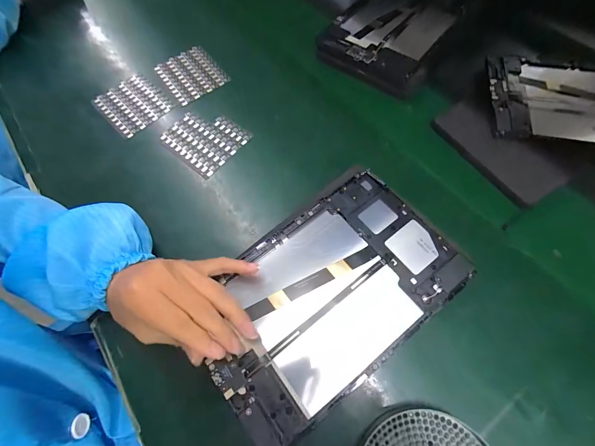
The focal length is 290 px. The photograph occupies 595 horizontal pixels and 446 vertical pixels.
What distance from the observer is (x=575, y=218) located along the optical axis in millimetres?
316

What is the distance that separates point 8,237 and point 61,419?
0.169 metres

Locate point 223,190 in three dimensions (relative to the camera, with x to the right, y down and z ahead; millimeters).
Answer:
(-90, -39, 359)

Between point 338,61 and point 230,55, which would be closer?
point 338,61

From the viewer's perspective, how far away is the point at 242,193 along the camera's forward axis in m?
0.361

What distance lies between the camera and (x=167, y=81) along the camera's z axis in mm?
426

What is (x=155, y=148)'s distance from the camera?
1.243ft

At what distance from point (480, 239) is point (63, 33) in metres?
0.745

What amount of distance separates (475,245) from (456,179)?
0.284 feet

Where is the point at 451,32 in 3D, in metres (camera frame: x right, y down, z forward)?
(0.235, -0.291, 0.449)

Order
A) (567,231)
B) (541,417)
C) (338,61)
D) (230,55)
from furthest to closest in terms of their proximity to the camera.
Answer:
(230,55), (338,61), (567,231), (541,417)

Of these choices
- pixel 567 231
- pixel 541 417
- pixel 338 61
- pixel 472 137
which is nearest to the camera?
pixel 541 417

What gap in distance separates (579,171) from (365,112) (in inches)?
9.85

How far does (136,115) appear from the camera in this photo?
15.92 inches

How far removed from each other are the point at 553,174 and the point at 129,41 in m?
0.857

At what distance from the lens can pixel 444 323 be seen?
26.9cm

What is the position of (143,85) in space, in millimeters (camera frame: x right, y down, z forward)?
(-221, -197, 421)

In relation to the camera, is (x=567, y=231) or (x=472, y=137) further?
(x=472, y=137)

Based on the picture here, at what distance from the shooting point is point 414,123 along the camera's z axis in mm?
379

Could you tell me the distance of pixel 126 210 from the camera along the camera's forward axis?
11.60 inches

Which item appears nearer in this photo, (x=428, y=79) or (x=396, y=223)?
(x=396, y=223)

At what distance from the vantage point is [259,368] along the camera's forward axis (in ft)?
0.812

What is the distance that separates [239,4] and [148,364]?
0.603 metres
